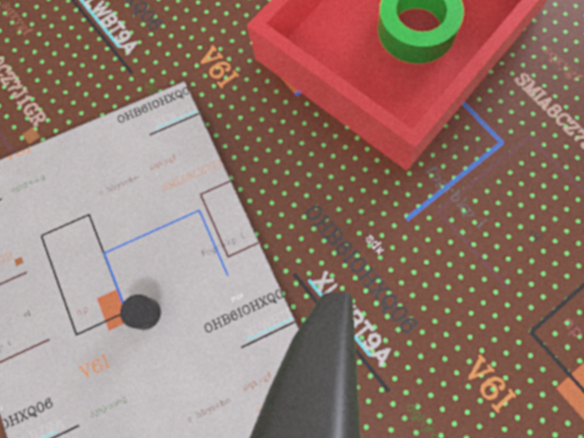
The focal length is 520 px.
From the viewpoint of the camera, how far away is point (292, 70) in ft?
1.068

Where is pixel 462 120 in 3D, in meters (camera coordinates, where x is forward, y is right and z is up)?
(0.329, 0.109, 0.062)

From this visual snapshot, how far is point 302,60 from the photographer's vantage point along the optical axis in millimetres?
310

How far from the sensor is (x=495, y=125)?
0.326 meters

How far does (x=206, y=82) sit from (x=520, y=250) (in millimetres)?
225

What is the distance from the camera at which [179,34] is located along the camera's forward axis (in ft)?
1.188

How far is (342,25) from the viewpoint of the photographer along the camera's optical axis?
1.153ft

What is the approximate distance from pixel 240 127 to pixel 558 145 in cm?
20.1

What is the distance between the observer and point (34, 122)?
1.153 ft

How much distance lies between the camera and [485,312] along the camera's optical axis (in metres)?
0.294

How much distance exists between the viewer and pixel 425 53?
1.076 ft

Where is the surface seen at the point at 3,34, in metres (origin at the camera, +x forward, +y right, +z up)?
(0.372, -0.194, 0.123)
